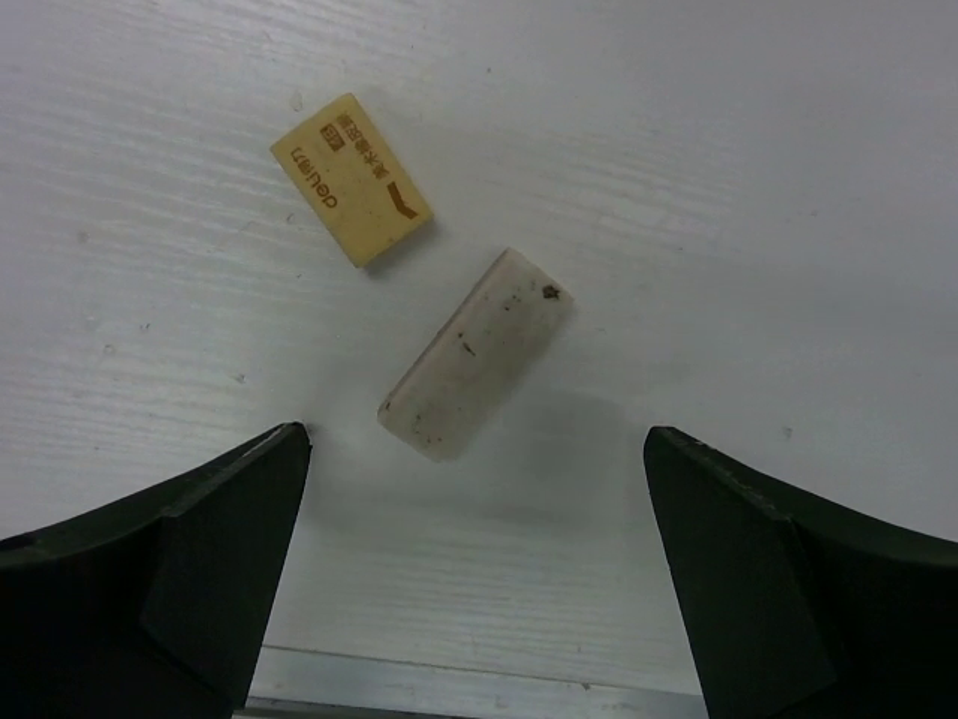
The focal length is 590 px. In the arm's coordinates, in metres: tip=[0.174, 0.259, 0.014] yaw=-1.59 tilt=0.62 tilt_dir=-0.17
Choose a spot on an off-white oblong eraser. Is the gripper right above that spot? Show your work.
Off-white oblong eraser: pixel (511, 315)
Going straight down, the gripper lands at: (471, 431)
Gap right in the image ≈ 0.009 m
Gap up in the image ≈ 0.031 m
Image right, in the arm's axes = (cos(yaw), sin(yaw)) = (cos(-1.59), sin(-1.59)) = (-0.019, -1.000)
Image up, in the arm's axes = (-sin(yaw), cos(yaw)) = (1.000, -0.019)
Move = gap right × image right + gap up × image up = 0.009 × (-0.019, -1.000) + 0.031 × (1.000, -0.019) = (0.031, -0.010) m
New position = tip + move = (0.174, 0.259) + (0.031, -0.010) = (0.205, 0.249) m
Length of the move = √(0.031² + (-0.010)²) = 0.033 m
Lined up (within 0.02 m)? 0.033 ≥ 0.02, so no
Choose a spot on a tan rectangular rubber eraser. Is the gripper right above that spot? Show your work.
Tan rectangular rubber eraser: pixel (337, 158)
Going straight down, the gripper lands at: (471, 431)
Gap right in the image ≈ -0.029 m
Gap up in the image ≈ 0.068 m
Image right, in the arm's axes = (cos(yaw), sin(yaw)) = (cos(-1.59), sin(-1.59)) = (-0.019, -1.000)
Image up, in the arm's axes = (-sin(yaw), cos(yaw)) = (1.000, -0.019)
Move = gap right × image right + gap up × image up = -0.029 × (-0.019, -1.000) + 0.068 × (1.000, -0.019) = (0.069, 0.028) m
New position = tip + move = (0.174, 0.259) + (0.069, 0.028) = (0.243, 0.287) m
Length of the move = √(0.069² + 0.028²) = 0.074 m
Lined up (within 0.02 m)? 0.074 ≥ 0.02, so no
